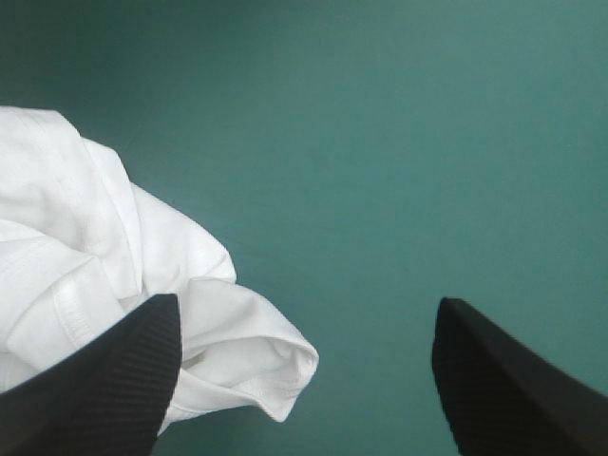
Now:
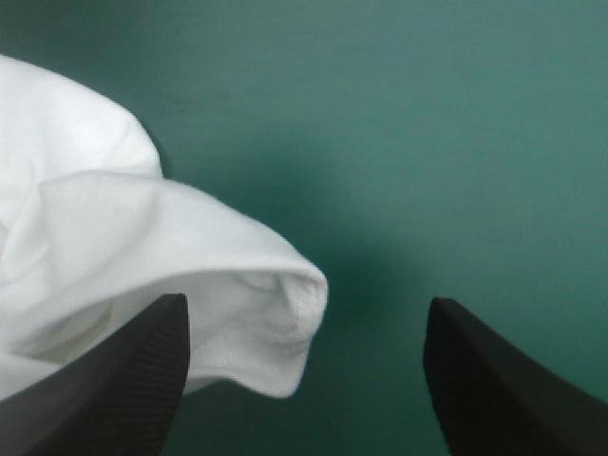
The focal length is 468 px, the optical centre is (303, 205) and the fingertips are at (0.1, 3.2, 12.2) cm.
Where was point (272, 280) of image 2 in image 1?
[292, 347]
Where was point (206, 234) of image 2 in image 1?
[274, 320]
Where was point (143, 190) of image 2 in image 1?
[246, 294]
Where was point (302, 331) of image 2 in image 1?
[299, 383]
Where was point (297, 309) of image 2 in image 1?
[300, 370]
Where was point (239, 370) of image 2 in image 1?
[262, 400]
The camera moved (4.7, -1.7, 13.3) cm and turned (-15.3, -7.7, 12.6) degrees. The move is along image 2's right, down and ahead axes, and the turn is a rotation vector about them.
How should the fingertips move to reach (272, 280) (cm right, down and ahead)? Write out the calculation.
In image 1: (292, 347)
Lens distortion: small
Corrected for the turn = (292, 347) rotated by (15.3, 7.7, -12.6) degrees = (371, 212)
Shift in x = 371 - 272 = 99 px
Pixels from centre = 371 - 303 = 68 px
Depth = (focal length * move right - pixels from centre * move ahead) / shift = (468 * 4.7 - 68 * 13.3) / 99 = (2199.6 - 904.4) / 99 = 1295.2 / 99 = 13.1 cm
Right of the camera = (x - centre x) * depth / focal length = (272 - 303) * 13.1 / 468 = -0.9 cm
Down from the camera = (y - centre y) * depth / focal length = (280 - 205) * 13.1 / 468 = 2.1 cm
From the fingertips = (right, down, depth) - fingertips = (-0.9, 2.1, 13.1) - (0.1, 3.2, 12.2) = (-1.0, -1.1, 0.9) cm
Between the fingers? maybe
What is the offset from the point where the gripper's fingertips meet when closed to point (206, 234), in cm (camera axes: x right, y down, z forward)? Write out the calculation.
In image 1: (274, 320)
Lens distortion: small
Corrected for the turn = (274, 320) rotated by (15.3, 7.7, -12.6) degrees = (348, 190)
Shift in x = 348 - 206 = 142 px
Pixels from centre = 348 - 303 = 45 px
Depth = (focal length * move right - pixels from centre * move ahead) / shift = (468 * 4.7 - 45 * 13.3) / 142 = (2199.6 - 598.5) / 142 = 1601.1 / 142 = 11.3 cm
Right of the camera = (x - centre x) * depth / focal length = (206 - 303) * 11.3 / 468 = -2.3 cm
Down from the camera = (y - centre y) * depth / focal length = (234 - 205) * 11.3 / 468 = 0.7 cm
From the fingertips = (right, down, depth) - fingertips = (-2.3, 0.7, 11.3) - (0.1, 3.2, 12.2) = (-2.4, -2.5, -0.9) cm
Between the fingers? no
